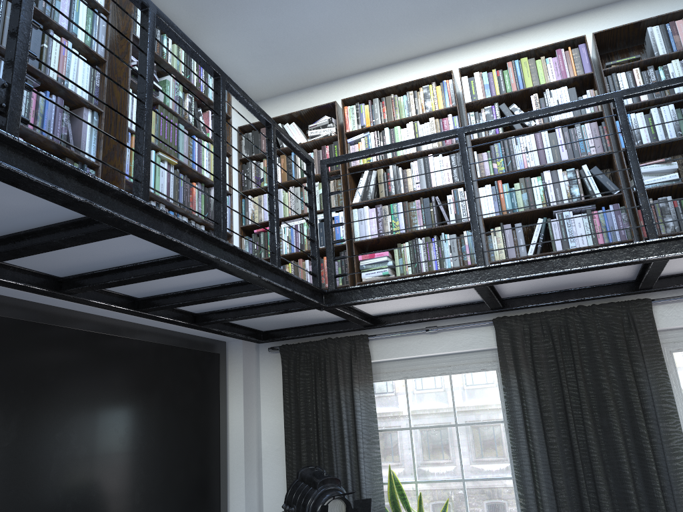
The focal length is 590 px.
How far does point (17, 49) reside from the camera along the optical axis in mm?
1593

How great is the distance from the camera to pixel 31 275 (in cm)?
257

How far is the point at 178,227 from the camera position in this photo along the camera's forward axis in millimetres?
2167

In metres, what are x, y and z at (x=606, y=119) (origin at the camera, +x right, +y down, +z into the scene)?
(1.81, -0.77, 4.04)

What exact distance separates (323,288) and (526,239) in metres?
1.42

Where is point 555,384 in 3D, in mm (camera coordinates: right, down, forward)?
(1310, 932, 3622)

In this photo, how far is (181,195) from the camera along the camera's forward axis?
337 centimetres

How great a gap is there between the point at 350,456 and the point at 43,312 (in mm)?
2142

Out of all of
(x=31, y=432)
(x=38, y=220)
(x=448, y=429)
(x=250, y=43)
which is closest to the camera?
(x=38, y=220)

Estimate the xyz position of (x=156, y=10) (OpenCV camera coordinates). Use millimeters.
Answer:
(-711, -853, 2270)

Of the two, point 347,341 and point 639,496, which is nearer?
point 639,496

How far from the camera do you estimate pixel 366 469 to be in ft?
12.6

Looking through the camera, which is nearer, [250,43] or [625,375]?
[625,375]

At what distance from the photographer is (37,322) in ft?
9.05

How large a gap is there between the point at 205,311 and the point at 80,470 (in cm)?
110

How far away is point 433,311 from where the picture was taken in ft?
13.3

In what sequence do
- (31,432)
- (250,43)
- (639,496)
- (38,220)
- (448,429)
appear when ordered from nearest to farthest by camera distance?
(38,220) → (31,432) → (639,496) → (448,429) → (250,43)

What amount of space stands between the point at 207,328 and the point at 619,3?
366 centimetres

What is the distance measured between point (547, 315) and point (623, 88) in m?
1.54

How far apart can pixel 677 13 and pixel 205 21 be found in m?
3.13

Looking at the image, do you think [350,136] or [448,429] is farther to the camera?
[350,136]

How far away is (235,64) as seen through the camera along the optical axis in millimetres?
4625

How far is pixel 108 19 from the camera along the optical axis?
9.89 ft
